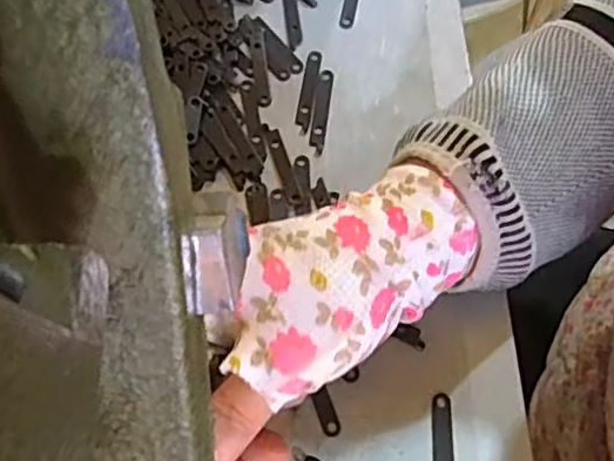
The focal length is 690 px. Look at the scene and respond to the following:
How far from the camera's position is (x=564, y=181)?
0.926 ft

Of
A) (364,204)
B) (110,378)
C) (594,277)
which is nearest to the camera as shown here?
(110,378)

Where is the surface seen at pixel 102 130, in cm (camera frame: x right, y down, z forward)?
(-3.5, -1.7, 11.9)

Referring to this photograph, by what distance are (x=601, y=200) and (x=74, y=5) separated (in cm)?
25.5

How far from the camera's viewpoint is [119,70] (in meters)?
0.113

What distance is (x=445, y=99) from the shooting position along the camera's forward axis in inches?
15.22

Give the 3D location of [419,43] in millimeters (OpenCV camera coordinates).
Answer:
(66, -110, 399)

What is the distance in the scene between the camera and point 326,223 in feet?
0.830

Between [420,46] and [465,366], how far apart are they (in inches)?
7.30

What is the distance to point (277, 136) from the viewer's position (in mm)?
386

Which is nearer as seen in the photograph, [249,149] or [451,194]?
[451,194]

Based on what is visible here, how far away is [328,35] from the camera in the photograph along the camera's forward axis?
1.352ft

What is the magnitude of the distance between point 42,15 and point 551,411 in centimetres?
39.6

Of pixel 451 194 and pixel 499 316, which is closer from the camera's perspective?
pixel 451 194

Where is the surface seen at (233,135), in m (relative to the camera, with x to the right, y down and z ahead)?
(-0.042, -0.054, 0.388)

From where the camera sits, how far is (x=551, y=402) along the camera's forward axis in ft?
1.400

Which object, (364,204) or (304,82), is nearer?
(364,204)

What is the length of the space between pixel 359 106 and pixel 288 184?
63 mm

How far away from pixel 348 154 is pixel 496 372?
0.451 feet

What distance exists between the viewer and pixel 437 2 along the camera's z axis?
0.409m

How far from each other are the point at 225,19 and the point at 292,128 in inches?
3.42

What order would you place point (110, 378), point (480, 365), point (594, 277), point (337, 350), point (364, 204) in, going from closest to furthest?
point (110, 378) → point (337, 350) → point (364, 204) → point (480, 365) → point (594, 277)

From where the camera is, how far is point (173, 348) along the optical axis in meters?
0.144
